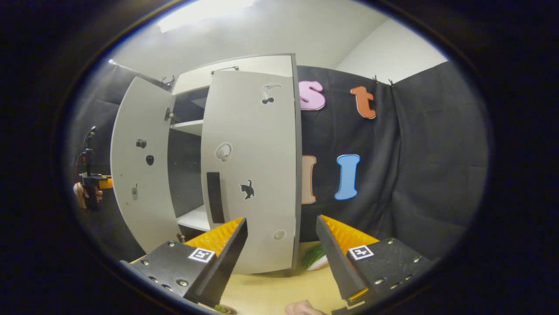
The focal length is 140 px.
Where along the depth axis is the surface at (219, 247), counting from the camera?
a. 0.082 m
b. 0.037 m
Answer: a
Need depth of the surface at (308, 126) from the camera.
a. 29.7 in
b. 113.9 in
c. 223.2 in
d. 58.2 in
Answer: a
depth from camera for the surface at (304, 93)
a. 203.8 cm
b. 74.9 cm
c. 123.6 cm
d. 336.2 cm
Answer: b
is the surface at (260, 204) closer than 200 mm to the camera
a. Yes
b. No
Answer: b
